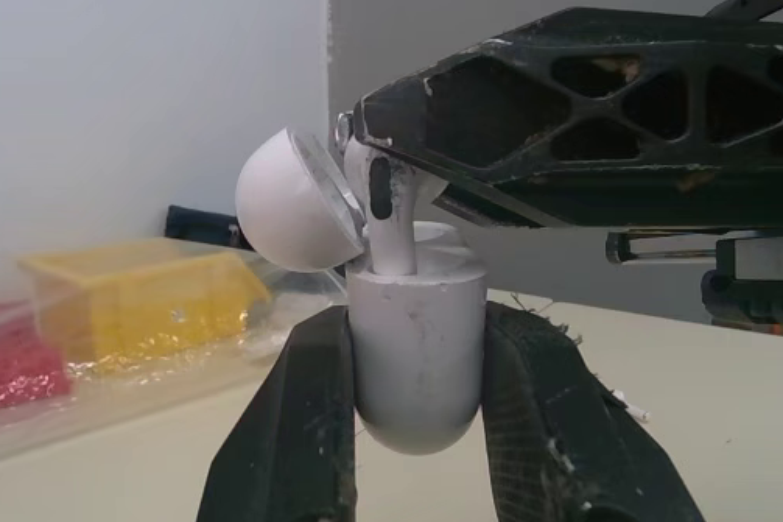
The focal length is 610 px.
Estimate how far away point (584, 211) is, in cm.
7.7
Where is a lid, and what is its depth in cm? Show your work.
Position in the image: (291, 200)
Endpoints: (259, 148), (331, 268)
Span in pixels = sqrt((331 - 259)^2 + (268 - 148)^2) = 140 px
True span ≈ 1.9 cm
Depth = focal length * true span / span in pixels = 610 * 1.9 / 140 = 8.3 cm
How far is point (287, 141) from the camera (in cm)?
8.2
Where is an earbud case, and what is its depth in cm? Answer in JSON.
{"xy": [414, 359], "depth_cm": 8.1}
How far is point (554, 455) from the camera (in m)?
0.062
